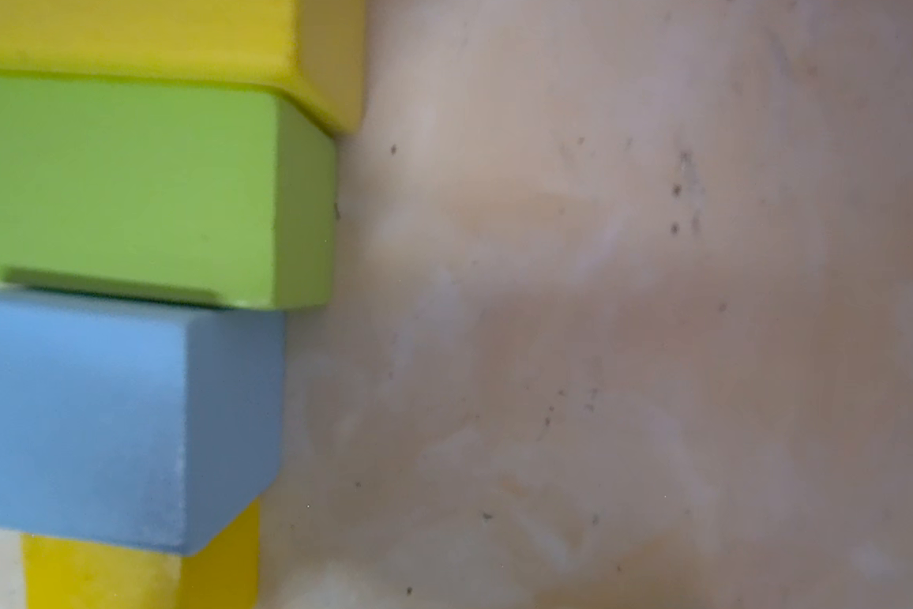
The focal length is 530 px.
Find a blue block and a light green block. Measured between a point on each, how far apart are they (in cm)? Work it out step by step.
Blue block: at (125, 396), depth: about 6.7 cm
Light green block: at (83, 183), depth: about 6.7 cm
Gap in the image plane: about 2.6 cm
Depth gap = 6.7 - 6.7 = 0.0 cm
Straight-line distance = sqrt(gap in the image plane^2 + depth gap^2) = sqrt(2.6^2 + 0.0^2) = 2.6 cm
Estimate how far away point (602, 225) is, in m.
0.086
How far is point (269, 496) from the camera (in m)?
0.100
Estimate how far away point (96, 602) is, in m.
0.079
